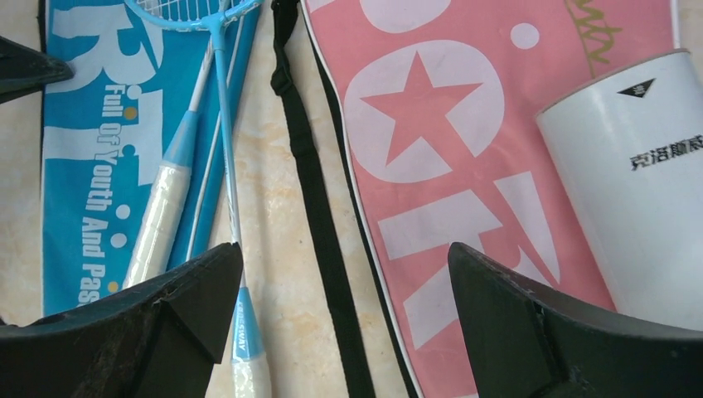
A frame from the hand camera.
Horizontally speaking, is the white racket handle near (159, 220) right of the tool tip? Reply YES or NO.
NO.
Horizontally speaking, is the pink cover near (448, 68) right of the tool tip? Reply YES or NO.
YES.
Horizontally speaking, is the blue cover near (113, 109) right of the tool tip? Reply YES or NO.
NO.
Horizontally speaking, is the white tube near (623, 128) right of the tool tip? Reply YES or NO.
YES.
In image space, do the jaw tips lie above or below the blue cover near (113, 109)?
Below.
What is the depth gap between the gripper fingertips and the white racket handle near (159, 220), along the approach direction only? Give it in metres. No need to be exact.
0.09 metres.
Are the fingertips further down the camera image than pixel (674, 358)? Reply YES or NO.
NO.
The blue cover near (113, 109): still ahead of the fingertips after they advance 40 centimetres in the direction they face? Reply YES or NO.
NO.
